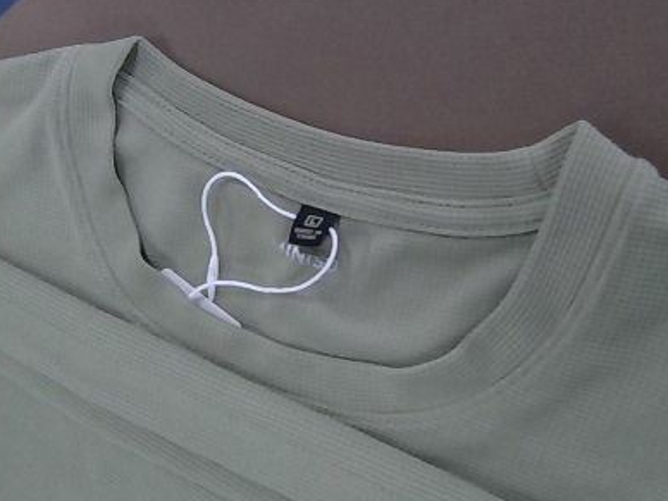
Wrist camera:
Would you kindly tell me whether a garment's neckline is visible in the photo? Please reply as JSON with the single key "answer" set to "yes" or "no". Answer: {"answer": "yes"}
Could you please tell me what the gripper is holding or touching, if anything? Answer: No gripper is visible in the photo, so nothing can be seen being held or touched.
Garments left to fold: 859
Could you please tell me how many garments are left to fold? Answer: There are 859 garments left to fold.
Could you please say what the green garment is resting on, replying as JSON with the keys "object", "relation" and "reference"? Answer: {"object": "green garment", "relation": "on", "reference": "brown surface"}
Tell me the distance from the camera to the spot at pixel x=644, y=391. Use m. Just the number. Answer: 0.244
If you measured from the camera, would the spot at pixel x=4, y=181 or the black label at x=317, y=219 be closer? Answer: black label at x=317, y=219
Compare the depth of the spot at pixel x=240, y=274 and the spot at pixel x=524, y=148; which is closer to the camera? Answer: spot at pixel x=524, y=148
